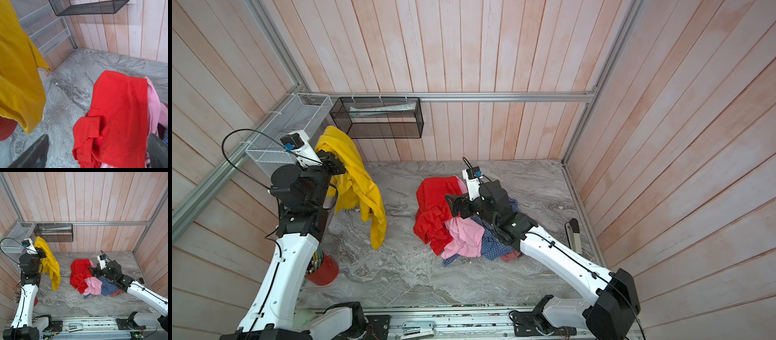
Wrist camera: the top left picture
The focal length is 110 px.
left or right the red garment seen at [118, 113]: Right.
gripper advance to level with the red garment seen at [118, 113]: 138 millimeters.
